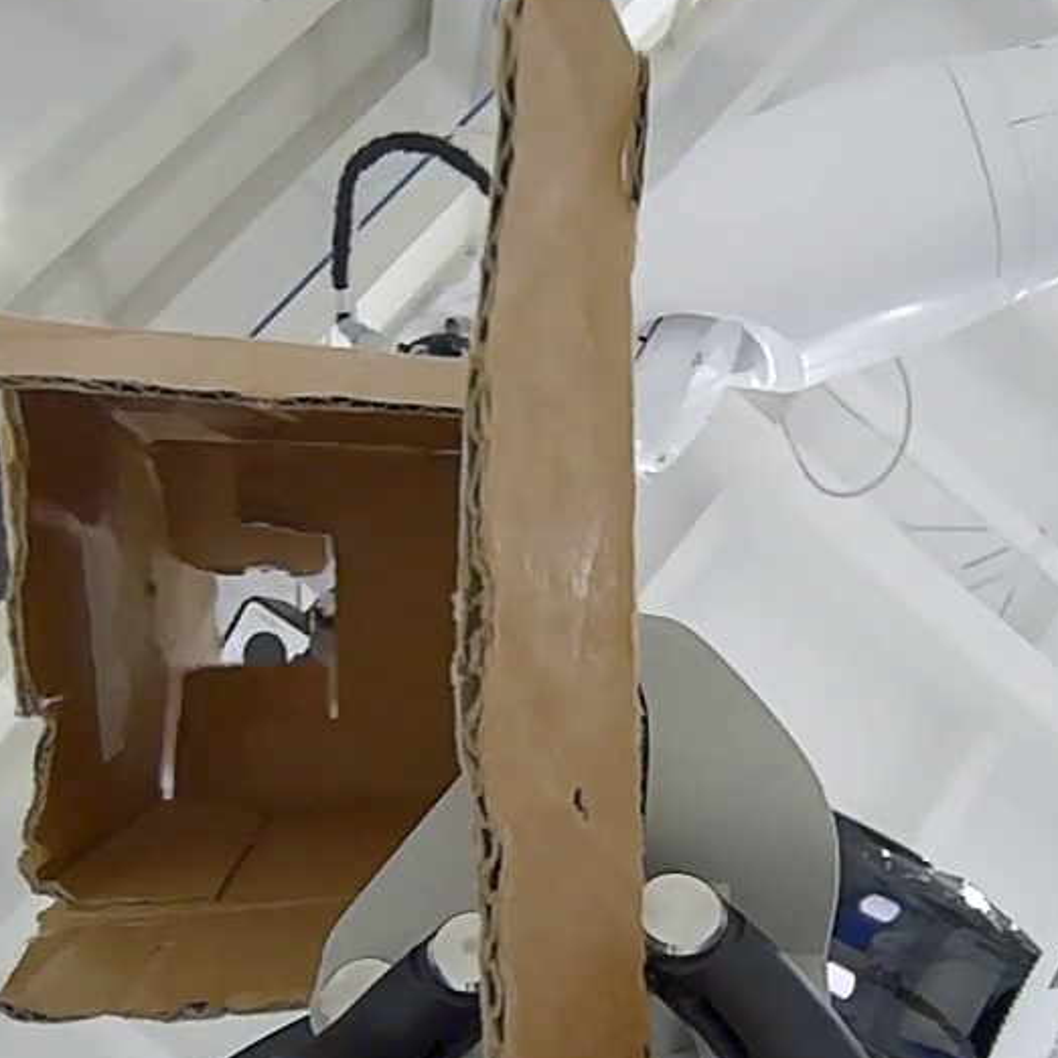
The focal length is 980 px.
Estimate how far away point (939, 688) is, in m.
4.119
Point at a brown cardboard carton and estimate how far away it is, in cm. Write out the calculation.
Location: (550, 412)
Opposite edges: (460, 590), (634, 589)
Size in the image = sqrt((634 - 460)^2 + (590 - 589)^2) = 174 px
Physical size ≈ 1.5 cm
Depth = focal length * physical size / size in the image = 980 * 1.5 / 174 = 8.4 cm
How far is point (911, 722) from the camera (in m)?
4.114
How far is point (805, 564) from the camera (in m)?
4.015
